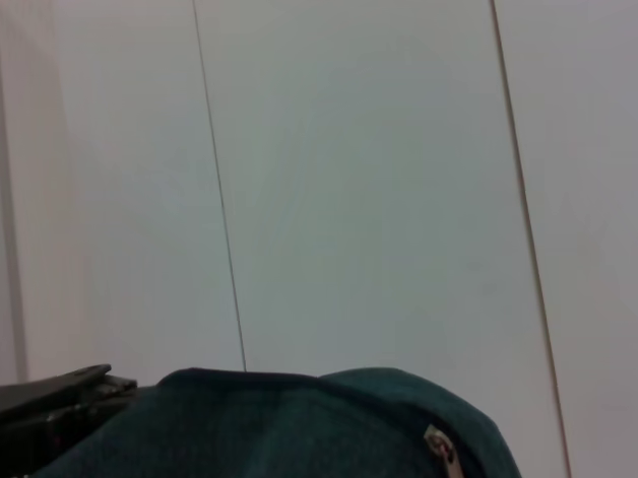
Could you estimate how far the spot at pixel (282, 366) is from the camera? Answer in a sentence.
The camera is 24.8 in from the spot at pixel (282, 366).

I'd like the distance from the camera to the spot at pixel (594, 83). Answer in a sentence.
The spot at pixel (594, 83) sits about 15.6 in away.

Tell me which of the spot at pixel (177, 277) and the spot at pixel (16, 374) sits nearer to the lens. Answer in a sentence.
It's the spot at pixel (177, 277).

